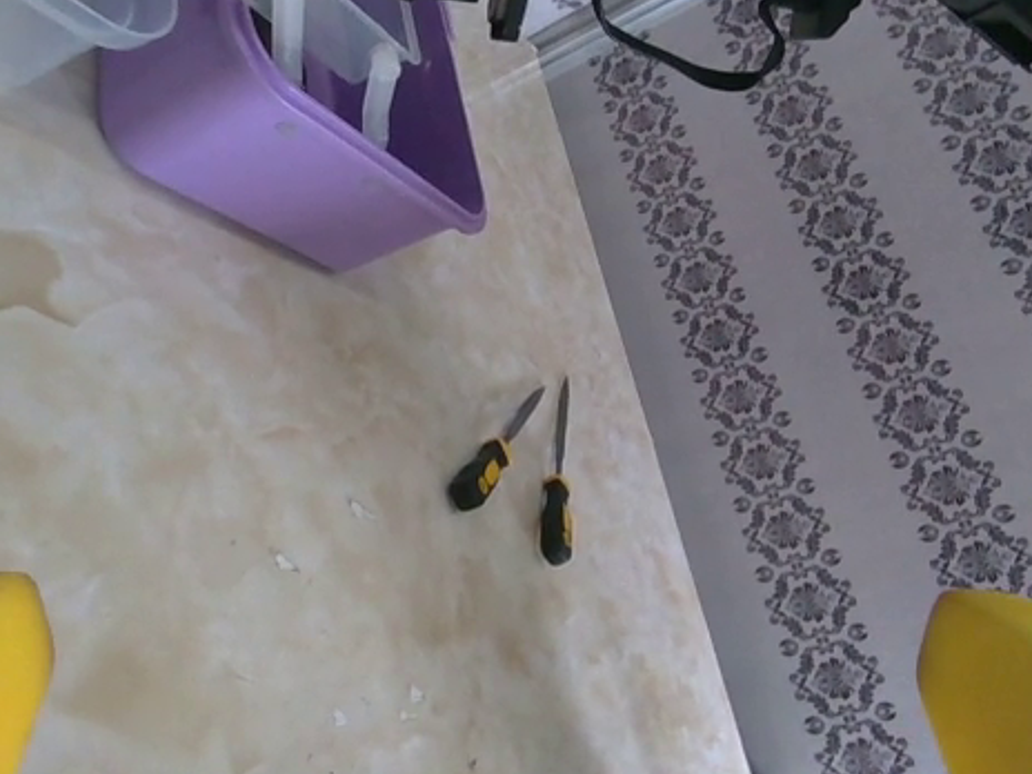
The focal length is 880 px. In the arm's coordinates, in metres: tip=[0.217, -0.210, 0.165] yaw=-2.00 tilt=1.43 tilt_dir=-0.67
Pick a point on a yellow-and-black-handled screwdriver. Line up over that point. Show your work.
Yellow-and-black-handled screwdriver: at (477, 479)
Going straight down, the gripper lands: left of the image
Offset right in the image: about 0.210 m
Offset up in the image: about 0.203 m
Image right, in the arm's axes = (cos(yaw), sin(yaw)) = (cos(-2.00), sin(-2.00)) = (-0.416, -0.909)
Image up, in the arm's axes = (-sin(yaw), cos(yaw)) = (0.909, -0.416)
Move = offset right * image right + offset up * image up = 0.210 * (-0.416, -0.909) + 0.203 * (0.909, -0.416) = (0.097, -0.275) m
New position = tip + move = (0.217, -0.210) + (0.097, -0.275) = (0.314, -0.485) m
Length of the move = sqrt(0.097^2 + (-0.275)^2) = 0.292 m
Lined up already (within 0.02 m)? 0.292 >= 0.02, so no
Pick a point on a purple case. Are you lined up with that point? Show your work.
Purple case: at (199, 112)
Going straight down, the gripper lands: left of the image
Offset right in the image: about -0.003 m
Offset up in the image: about 0.198 m
Image right, in the arm's axes = (cos(yaw), sin(yaw)) = (cos(-2.00), sin(-2.00)) = (-0.416, -0.909)
Image up, in the arm's axes = (-sin(yaw), cos(yaw)) = (0.909, -0.416)
Move = offset right * image right + offset up * image up = -0.003 * (-0.416, -0.909) + 0.198 * (0.909, -0.416) = (0.181, -0.080) m
New position = tip + move = (0.217, -0.210) + (0.181, -0.080) = (0.398, -0.290) m
Length of the move = sqrt(0.181^2 + (-0.080)^2) = 0.198 m
Lined up (within 0.02 m)? 0.198 >= 0.02, so no
